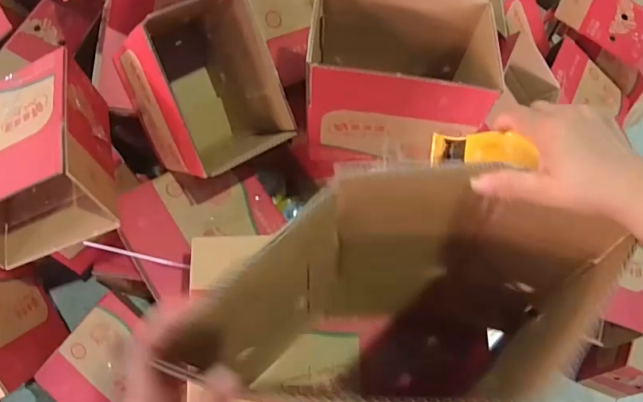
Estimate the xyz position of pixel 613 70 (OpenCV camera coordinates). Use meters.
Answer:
(0.892, -0.387, 1.264)

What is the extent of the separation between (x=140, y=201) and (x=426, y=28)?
1.942ft

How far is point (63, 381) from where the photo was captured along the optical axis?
0.885 metres

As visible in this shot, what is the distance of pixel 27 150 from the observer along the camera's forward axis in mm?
638

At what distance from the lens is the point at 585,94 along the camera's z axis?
3.970ft

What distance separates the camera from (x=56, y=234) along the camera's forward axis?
2.573 feet

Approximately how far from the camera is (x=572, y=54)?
121.8 cm

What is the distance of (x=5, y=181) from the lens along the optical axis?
0.611m

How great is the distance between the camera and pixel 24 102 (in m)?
0.686

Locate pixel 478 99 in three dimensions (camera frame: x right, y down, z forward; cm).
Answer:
(21.6, -13.8, 64.1)

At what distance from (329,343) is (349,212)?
1.035 ft

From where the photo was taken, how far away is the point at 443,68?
86.2 centimetres

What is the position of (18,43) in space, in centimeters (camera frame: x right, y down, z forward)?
(-75.1, -38.6, 100.7)

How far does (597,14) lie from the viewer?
3.737 feet
